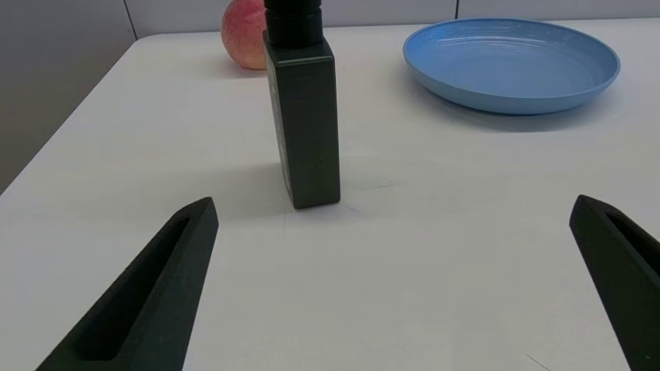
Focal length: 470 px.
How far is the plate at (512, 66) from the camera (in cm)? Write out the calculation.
Physical size ≈ 19.5 cm
Opposite edges: (404, 53), (614, 78)
Size in the image = √((614 − 404)² + (78 − 53)²) = 211 px
Distance from the camera = focal length × physical size ÷ size in the image = 470 × 19.5 ÷ 211 = 43.4 cm
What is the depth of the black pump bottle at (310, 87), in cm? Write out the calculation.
Physical size ≈ 3.7 cm
Opposite edges: (269, 87), (335, 87)
Size in the image = 335 − 269 = 66 px
Distance from the camera = focal length × physical size ÷ size in the image = 470 × 3.7 ÷ 66 = 26.3 cm
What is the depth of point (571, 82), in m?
0.446
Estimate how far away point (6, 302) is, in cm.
26.1
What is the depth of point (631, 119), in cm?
40.2
